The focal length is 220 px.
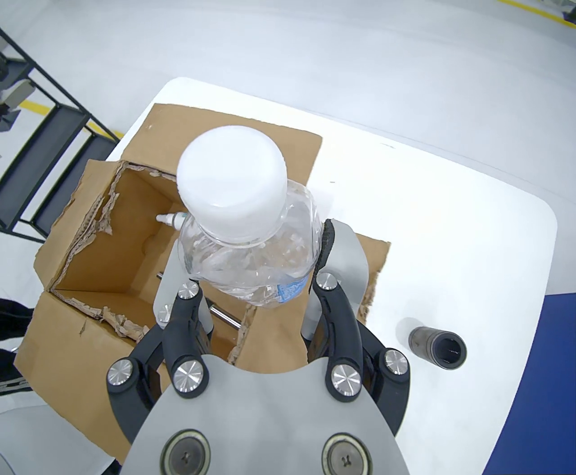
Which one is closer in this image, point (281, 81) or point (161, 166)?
point (161, 166)

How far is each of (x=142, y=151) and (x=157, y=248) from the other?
0.213 meters

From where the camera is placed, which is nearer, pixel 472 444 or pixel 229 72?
pixel 472 444

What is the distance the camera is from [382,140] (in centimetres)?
46.6

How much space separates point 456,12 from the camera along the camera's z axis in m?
1.408

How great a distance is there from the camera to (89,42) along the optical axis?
2015 millimetres

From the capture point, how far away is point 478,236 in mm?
384

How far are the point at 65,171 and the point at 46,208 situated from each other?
270 mm

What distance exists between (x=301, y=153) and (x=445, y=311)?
36.7 cm

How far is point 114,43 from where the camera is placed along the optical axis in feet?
6.323

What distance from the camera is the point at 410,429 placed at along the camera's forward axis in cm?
31.4

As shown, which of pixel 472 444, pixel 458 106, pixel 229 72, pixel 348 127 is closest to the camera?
pixel 472 444

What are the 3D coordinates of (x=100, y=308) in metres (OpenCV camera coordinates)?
(-0.251, 0.114, 0.307)

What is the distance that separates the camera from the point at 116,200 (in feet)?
1.201

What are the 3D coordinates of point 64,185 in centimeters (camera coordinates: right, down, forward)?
(-137.8, -29.4, 138.0)

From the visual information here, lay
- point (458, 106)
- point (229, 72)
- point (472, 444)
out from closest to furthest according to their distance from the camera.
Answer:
point (472, 444) → point (458, 106) → point (229, 72)

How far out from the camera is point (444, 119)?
120.9 centimetres

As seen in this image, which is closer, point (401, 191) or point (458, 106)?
point (401, 191)

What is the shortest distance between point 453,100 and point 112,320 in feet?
6.121

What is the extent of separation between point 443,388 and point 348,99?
1.502m

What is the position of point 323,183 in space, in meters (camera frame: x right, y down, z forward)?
(0.101, -0.098, 0.457)

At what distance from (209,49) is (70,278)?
203.4 centimetres

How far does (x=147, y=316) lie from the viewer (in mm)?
352
